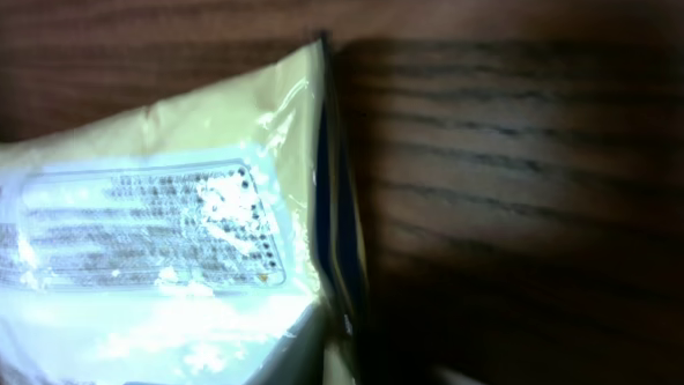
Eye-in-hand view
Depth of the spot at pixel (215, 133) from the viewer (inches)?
3.9 in
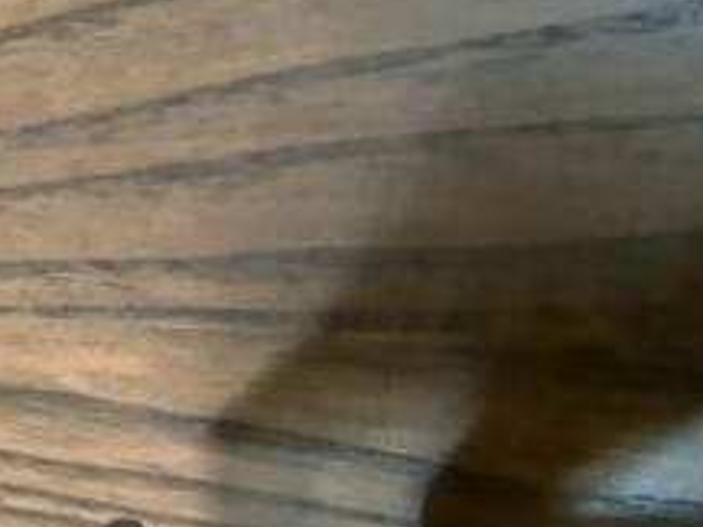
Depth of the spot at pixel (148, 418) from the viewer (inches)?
4.3 in
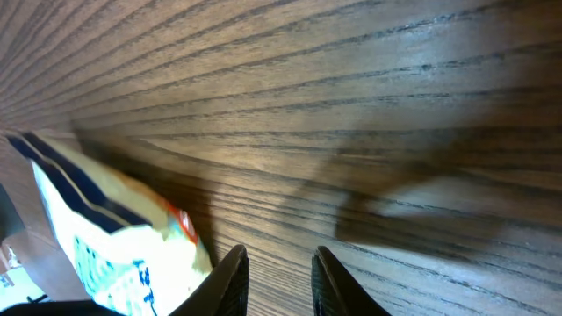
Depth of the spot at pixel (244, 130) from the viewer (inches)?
4.2 in
